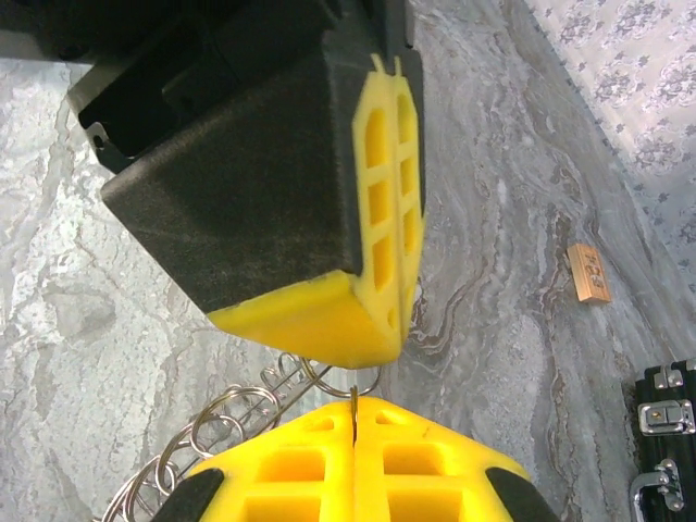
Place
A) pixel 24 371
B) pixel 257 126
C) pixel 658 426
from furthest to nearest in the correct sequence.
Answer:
pixel 658 426 → pixel 24 371 → pixel 257 126

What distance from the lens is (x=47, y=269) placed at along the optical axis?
0.231 meters

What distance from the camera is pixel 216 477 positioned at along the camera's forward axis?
2.45 inches

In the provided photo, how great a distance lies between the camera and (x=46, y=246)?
0.236 meters

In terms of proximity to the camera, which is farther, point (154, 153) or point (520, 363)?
point (520, 363)

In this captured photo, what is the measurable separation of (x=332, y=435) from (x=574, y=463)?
0.333 meters

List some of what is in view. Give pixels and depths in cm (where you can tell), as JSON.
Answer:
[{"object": "keyring", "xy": [317, 382]}, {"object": "small wooden tag", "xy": [587, 271], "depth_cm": 41.9}]

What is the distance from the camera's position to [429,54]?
0.492 metres

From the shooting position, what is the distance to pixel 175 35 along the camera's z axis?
0.232ft

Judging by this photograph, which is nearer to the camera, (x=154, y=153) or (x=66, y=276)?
(x=154, y=153)

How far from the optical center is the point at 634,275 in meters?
0.475

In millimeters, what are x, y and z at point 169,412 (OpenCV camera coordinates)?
(-97, 81, 227)

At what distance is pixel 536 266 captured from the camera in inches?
16.11

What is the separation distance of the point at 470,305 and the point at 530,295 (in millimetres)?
75

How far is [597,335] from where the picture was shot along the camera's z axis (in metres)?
0.403

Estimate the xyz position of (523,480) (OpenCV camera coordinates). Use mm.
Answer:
(25, 31, 60)

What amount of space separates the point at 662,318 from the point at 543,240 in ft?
0.566

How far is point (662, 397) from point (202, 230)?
0.414 metres
